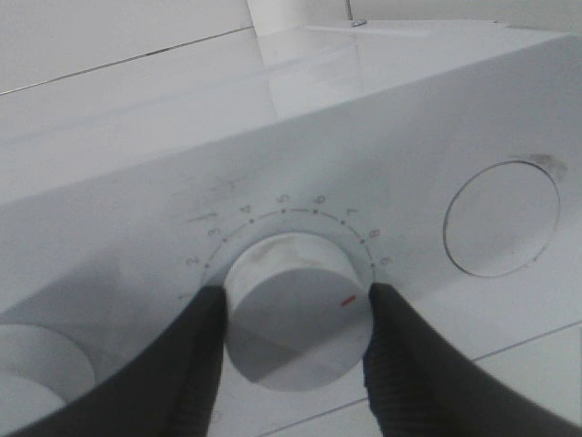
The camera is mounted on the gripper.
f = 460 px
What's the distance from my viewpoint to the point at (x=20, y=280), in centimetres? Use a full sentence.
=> The range from the camera to the point at (x=20, y=280) is 11.1 cm.
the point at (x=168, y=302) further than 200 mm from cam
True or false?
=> False
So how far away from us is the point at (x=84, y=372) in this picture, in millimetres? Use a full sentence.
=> Along the camera's viewing axis, the point at (x=84, y=372) is 116 mm out.
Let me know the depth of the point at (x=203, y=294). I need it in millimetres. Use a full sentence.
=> Seen from the camera, the point at (x=203, y=294) lies at a depth of 110 mm.
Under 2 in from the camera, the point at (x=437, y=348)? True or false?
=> False
